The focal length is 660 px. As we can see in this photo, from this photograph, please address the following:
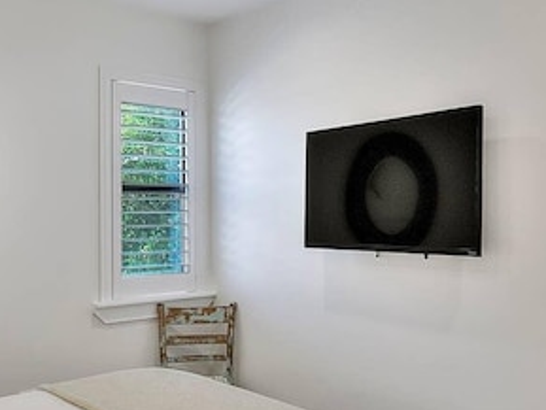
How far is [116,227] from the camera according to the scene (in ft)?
11.2

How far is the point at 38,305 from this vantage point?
10.4ft

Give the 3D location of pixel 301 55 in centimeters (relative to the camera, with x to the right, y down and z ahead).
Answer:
(14, -72, 322)

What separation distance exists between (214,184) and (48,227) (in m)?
0.97

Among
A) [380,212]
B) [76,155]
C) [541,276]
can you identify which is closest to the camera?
[541,276]

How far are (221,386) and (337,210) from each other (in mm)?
925

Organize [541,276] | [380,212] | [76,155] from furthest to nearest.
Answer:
[76,155] > [380,212] > [541,276]

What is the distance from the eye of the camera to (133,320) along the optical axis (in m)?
3.46

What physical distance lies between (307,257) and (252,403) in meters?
1.08

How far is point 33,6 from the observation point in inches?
125

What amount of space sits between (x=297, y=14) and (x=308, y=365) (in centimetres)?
170

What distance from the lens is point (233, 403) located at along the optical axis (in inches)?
87.5

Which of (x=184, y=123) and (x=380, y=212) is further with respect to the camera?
(x=184, y=123)

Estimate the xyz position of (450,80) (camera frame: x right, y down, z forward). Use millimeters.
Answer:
(685, -479, 2561)

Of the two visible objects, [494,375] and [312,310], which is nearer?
[494,375]

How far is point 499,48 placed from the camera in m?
2.40

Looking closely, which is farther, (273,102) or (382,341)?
(273,102)

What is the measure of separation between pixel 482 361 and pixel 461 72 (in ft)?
3.56

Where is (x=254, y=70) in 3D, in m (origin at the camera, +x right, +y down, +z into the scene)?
(-0.10, -0.70, 3.49)

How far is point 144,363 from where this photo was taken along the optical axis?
351cm

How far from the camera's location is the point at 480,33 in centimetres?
246

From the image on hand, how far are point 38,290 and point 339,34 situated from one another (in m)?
1.84

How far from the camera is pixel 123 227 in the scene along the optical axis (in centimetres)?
349
